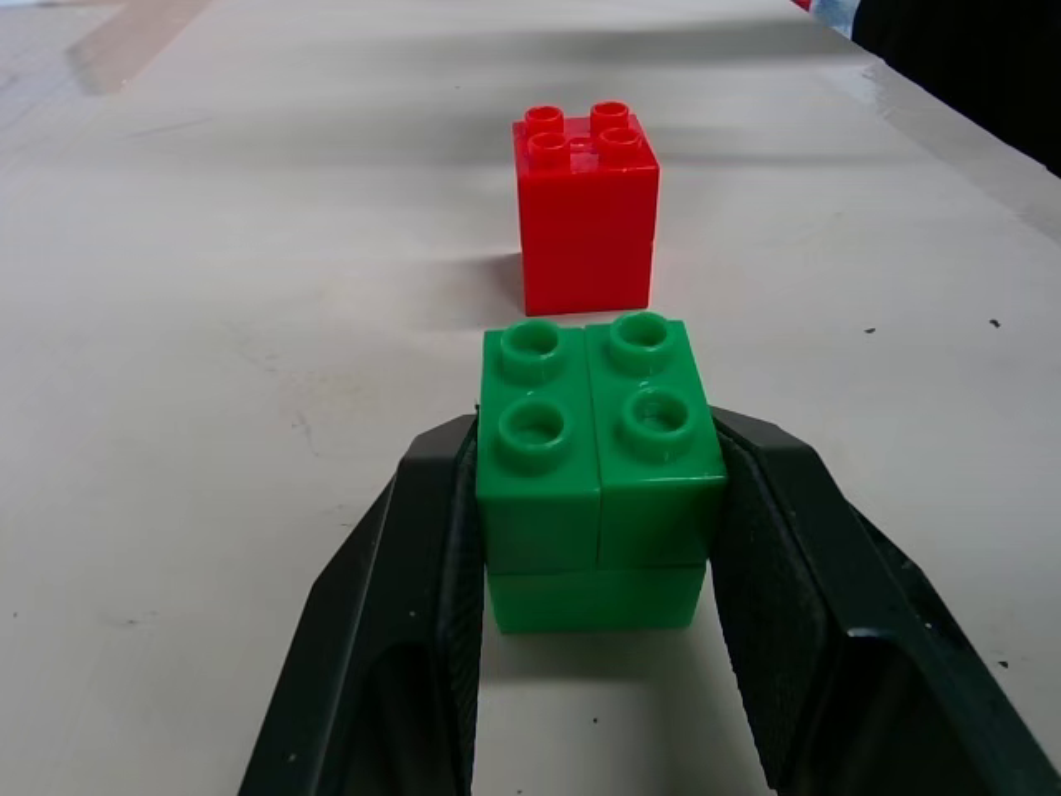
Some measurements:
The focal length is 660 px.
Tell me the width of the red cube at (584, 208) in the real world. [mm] It measures about 30 millimeters.
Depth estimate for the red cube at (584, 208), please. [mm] Approximately 144 millimeters.
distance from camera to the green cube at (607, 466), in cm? About 8 centimeters.
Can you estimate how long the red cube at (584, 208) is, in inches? 2 inches or so.
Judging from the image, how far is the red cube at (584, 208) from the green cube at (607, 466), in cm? Best guess: 8 centimeters.
